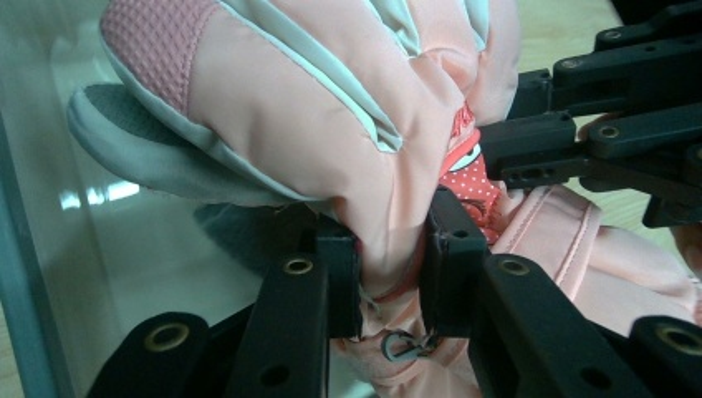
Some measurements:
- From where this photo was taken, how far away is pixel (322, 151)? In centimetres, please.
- 7.0 centimetres.
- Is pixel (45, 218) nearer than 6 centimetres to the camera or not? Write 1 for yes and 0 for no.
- 0
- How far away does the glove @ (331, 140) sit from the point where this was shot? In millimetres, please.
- 70 millimetres.
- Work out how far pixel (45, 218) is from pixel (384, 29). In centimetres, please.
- 15.4 centimetres.
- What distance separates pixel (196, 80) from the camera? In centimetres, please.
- 6.5 centimetres.
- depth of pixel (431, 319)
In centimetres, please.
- 8.3 centimetres.
